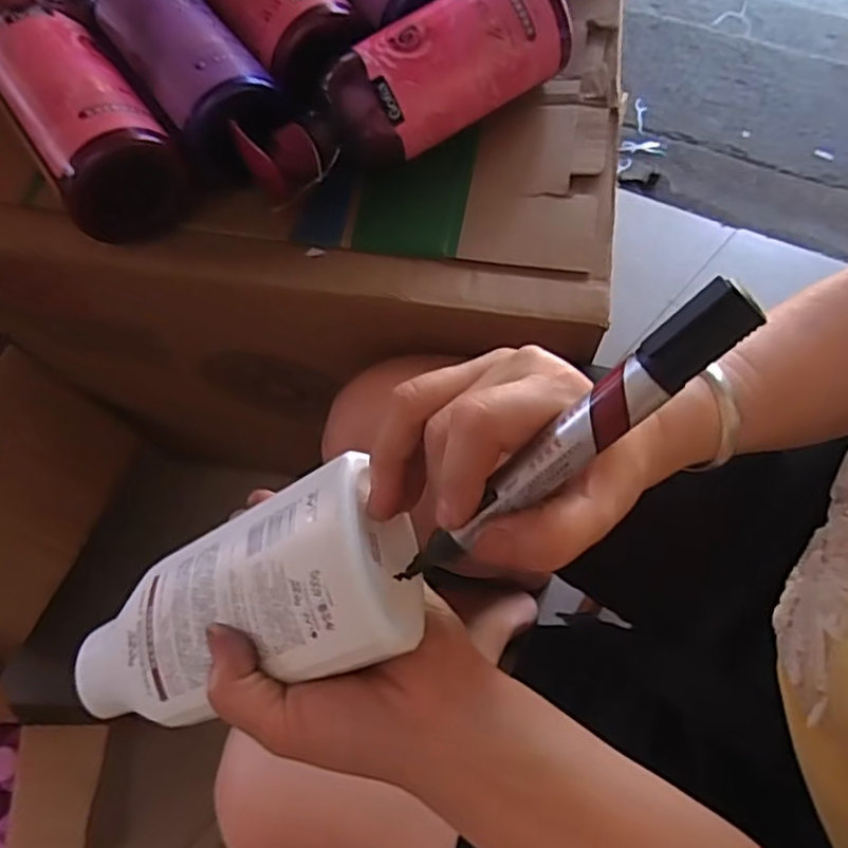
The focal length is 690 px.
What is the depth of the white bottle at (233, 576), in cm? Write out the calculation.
Edge pixels: (86, 710), (412, 522)
Real span across the view ≈ 16.9 cm
Span in pixels = sqrt((412 - 86)^2 + (710 - 522)^2) = 376 px
Distance from the camera = focal length * real span / span in pixels = 690 * 16.9 / 376 = 31.0 cm
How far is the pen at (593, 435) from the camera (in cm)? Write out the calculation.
Edge pixels: (398, 580), (748, 295)
Real span across the view ≈ 15.2 cm
Span in pixels = sqrt((748 - 398)^2 + (580 - 295)^2) = 451 px
Distance from the camera = focal length * real span / span in pixels = 690 * 15.2 / 451 = 23.3 cm
